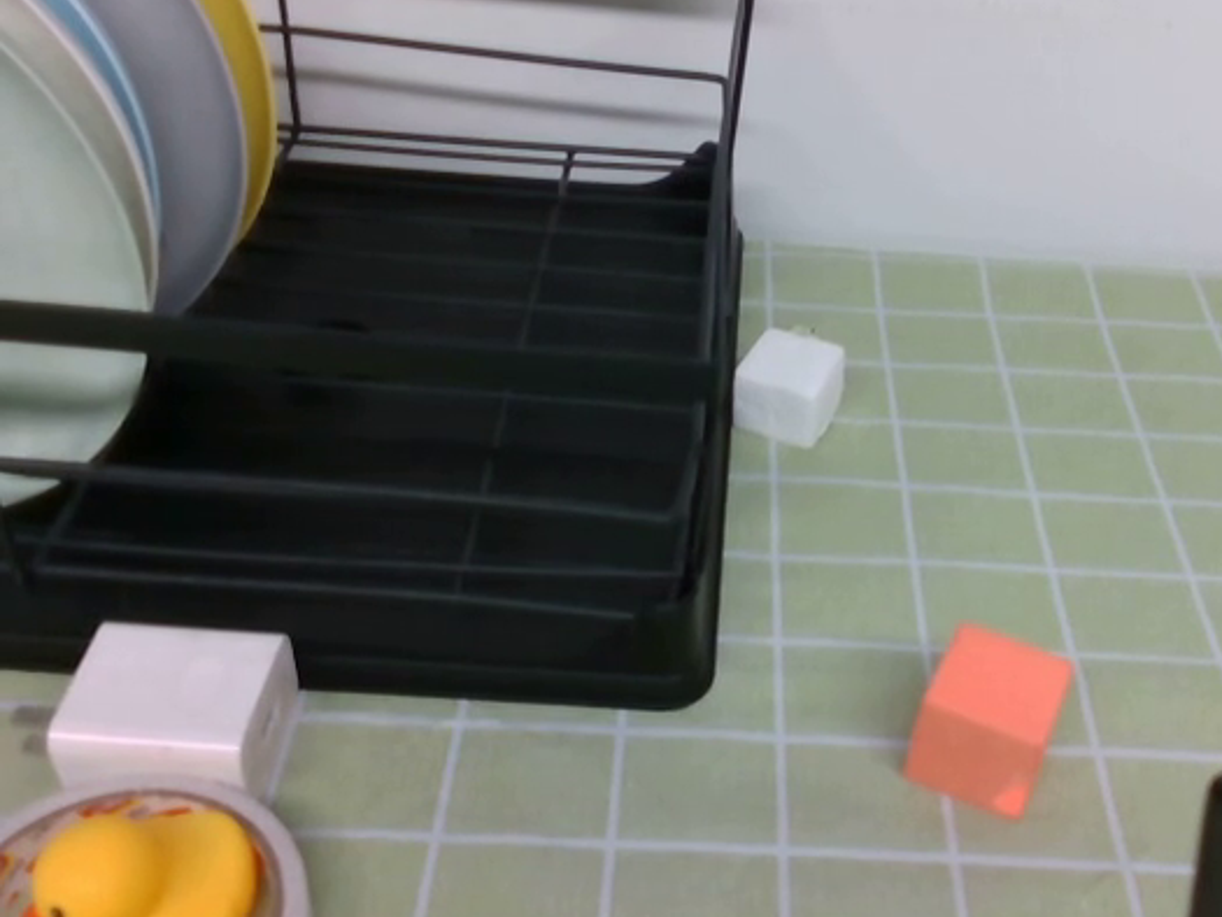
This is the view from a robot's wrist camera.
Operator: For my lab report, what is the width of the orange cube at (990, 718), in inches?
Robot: 1.5 in
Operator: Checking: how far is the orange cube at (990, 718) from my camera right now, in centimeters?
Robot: 41.6 cm
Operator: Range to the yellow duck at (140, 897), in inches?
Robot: 13.9 in
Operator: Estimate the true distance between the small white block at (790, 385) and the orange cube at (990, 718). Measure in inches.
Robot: 7.1 in
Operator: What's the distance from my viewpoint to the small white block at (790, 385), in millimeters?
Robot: 549 mm
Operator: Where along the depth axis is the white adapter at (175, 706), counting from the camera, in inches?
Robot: 16.0 in
